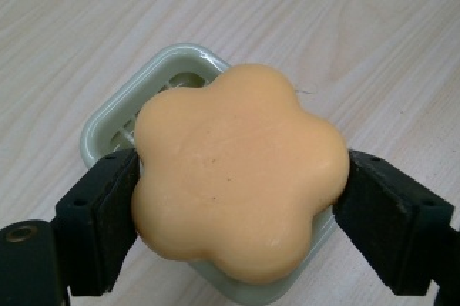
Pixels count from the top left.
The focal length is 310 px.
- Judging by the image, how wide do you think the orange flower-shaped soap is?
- about 2.2 in
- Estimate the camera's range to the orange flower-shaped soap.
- about 3.2 in
